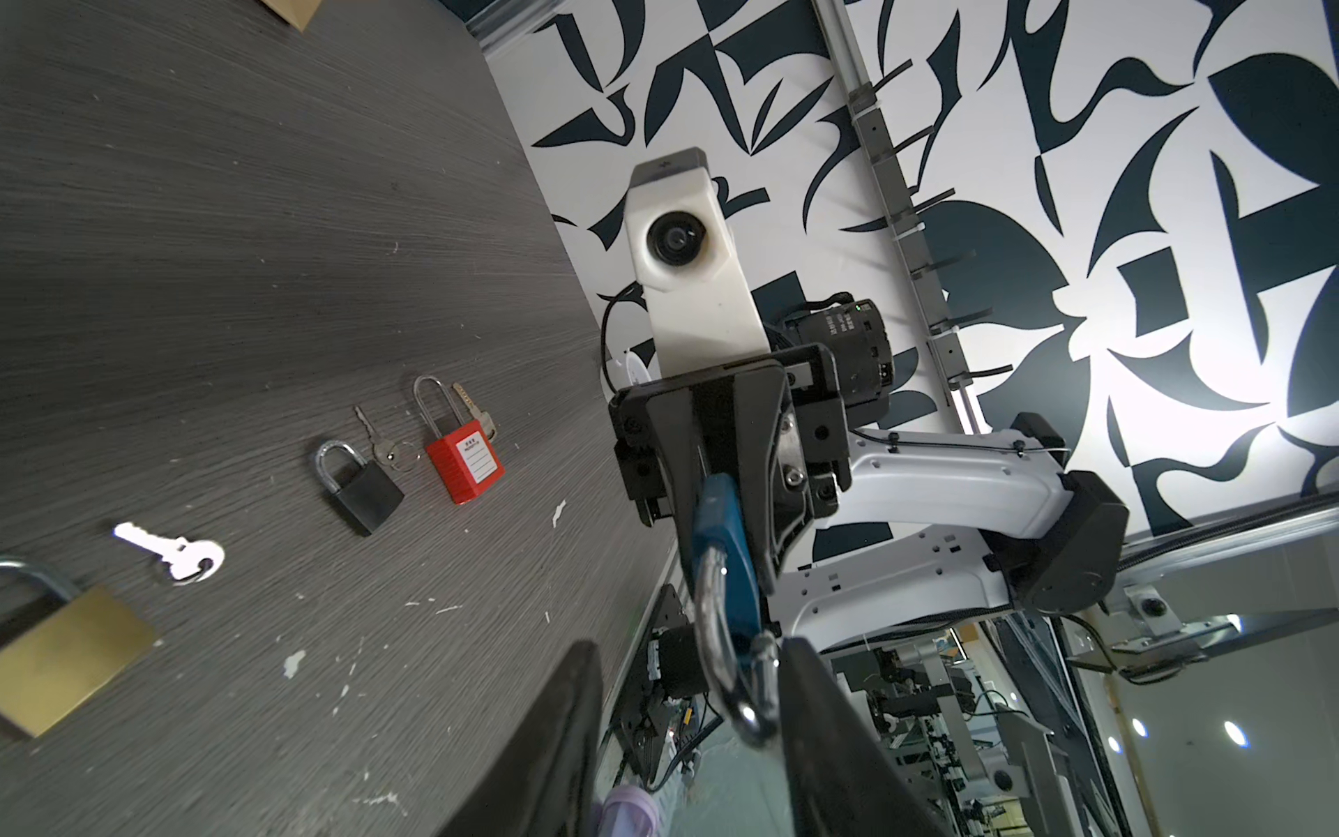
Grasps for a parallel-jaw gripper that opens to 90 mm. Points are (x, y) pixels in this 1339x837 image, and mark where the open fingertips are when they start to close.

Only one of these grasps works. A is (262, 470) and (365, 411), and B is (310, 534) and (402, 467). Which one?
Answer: B

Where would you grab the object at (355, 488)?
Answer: [[317, 520], [378, 456]]

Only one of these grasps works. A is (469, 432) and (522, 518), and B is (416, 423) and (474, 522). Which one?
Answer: B

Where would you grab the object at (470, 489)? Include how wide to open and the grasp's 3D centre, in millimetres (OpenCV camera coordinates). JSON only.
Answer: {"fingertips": [[437, 421], [482, 505]], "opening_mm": 66, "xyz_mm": [-165, 43, 342]}

